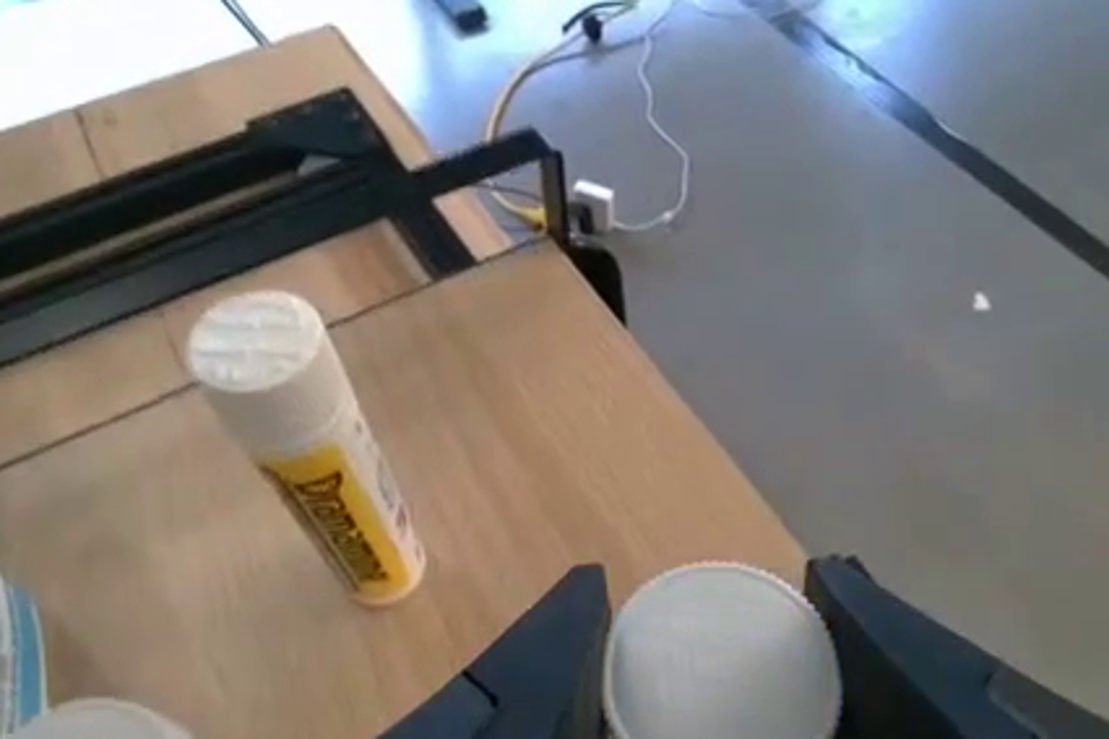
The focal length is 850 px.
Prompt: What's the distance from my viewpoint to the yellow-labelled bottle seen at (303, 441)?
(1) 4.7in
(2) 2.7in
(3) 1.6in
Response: (1)

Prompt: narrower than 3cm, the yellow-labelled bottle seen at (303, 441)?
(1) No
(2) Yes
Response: (2)

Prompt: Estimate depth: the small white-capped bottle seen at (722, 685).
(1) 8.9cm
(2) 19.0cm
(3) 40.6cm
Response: (1)

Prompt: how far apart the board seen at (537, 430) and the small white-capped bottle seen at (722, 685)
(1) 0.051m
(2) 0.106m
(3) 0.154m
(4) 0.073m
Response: (2)

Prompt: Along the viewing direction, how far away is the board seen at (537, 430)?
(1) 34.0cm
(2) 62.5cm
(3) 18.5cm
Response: (3)

